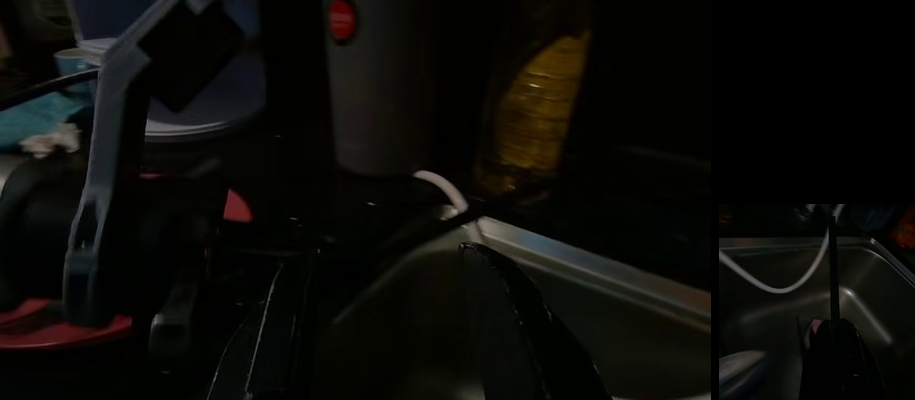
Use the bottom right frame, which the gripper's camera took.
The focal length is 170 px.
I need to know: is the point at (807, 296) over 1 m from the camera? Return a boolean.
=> False
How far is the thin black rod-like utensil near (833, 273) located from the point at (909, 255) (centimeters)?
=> I'd say 52.6 cm.
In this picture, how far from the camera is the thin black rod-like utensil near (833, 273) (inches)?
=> Depth: 4.5 in.
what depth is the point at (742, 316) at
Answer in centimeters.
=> 38.9 cm from the camera.
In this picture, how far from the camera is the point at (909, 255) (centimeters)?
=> It's about 53.3 cm away.
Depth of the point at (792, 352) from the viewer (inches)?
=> 16.9 in from the camera.
